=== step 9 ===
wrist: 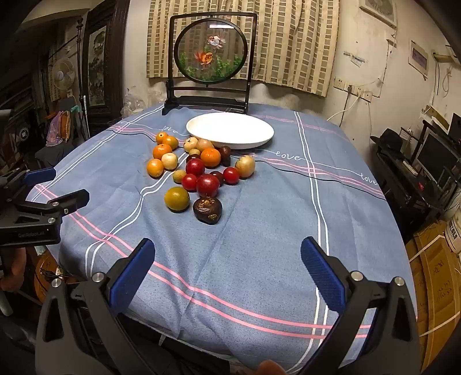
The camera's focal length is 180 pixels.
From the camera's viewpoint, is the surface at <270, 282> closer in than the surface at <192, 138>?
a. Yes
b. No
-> a. Yes
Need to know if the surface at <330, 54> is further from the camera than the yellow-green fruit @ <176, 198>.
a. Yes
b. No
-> a. Yes
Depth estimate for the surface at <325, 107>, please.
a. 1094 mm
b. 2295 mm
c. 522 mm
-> a. 1094 mm
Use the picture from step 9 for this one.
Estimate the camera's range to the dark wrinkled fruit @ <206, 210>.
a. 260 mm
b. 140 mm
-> a. 260 mm
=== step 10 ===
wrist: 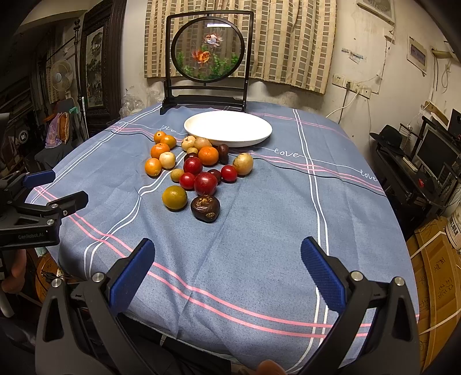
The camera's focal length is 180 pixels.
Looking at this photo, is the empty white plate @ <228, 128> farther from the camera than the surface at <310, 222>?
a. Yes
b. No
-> a. Yes
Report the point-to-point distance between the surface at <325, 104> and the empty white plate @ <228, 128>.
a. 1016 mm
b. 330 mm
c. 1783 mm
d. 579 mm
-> a. 1016 mm
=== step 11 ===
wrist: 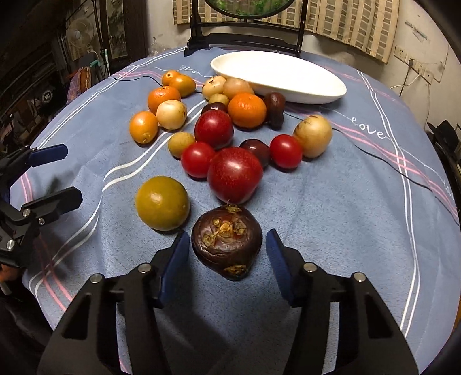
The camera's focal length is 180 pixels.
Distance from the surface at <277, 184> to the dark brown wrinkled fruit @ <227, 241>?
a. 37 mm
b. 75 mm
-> b. 75 mm
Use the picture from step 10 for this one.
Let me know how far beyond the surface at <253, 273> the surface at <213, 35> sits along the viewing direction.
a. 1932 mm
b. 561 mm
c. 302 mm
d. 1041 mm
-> c. 302 mm
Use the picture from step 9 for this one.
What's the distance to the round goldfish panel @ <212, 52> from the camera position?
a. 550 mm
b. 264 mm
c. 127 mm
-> a. 550 mm
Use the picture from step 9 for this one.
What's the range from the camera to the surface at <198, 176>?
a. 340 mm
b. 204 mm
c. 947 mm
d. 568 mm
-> a. 340 mm
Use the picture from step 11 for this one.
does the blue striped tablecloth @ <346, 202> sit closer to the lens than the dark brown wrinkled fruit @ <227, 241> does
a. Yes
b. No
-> b. No
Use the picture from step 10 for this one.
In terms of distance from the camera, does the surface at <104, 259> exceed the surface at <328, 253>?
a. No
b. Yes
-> a. No
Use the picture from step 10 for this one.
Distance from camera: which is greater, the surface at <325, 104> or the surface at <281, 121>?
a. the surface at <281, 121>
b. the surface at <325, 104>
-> b. the surface at <325, 104>
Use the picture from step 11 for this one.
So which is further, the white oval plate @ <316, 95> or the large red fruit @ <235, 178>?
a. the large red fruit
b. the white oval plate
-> b. the white oval plate
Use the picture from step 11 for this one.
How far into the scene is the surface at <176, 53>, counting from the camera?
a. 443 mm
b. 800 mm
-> a. 443 mm
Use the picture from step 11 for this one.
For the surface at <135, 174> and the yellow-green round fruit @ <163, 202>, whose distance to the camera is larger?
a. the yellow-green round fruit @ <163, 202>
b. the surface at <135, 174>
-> b. the surface at <135, 174>
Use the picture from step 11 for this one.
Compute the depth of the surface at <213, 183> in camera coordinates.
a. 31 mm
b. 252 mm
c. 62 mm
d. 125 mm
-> d. 125 mm
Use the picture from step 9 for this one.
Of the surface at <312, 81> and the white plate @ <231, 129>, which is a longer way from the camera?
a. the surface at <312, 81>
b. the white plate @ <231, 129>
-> a. the surface at <312, 81>
